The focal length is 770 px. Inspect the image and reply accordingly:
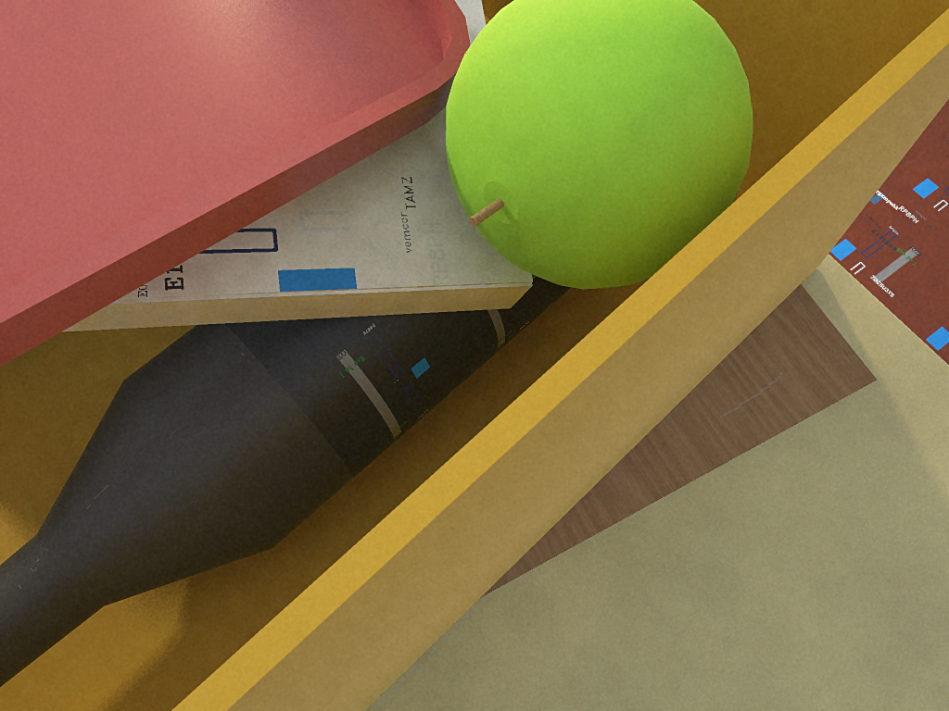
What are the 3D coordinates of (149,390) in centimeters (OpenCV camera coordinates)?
(-10.0, 1.1, 23.7)

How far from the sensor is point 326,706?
19.1 centimetres

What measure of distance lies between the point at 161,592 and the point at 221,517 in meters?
0.074

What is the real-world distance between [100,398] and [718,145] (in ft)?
0.850

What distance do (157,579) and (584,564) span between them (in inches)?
5.88

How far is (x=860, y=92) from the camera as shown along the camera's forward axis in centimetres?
15.9

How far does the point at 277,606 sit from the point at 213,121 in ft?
0.574

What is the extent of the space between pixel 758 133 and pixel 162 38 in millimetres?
220

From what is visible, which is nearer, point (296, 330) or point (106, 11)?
point (106, 11)

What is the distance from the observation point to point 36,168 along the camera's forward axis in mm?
170

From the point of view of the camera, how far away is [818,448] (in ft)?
1.000

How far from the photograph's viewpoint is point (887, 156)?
231mm

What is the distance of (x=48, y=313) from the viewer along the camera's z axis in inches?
5.75

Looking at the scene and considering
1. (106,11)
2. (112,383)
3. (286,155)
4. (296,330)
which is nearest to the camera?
(286,155)

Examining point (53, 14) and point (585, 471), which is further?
point (585, 471)

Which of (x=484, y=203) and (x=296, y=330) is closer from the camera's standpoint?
(x=484, y=203)

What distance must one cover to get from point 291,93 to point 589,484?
16.7 centimetres

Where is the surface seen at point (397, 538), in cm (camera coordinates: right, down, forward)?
(-1.3, 3.0, 12.5)

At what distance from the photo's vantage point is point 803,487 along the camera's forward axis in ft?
0.980

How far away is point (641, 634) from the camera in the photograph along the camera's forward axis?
10.97 inches

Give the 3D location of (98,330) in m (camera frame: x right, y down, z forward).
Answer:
(-0.160, -0.010, 0.327)

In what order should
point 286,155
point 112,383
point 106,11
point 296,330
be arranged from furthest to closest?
point 112,383, point 296,330, point 106,11, point 286,155

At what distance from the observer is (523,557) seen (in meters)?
0.289
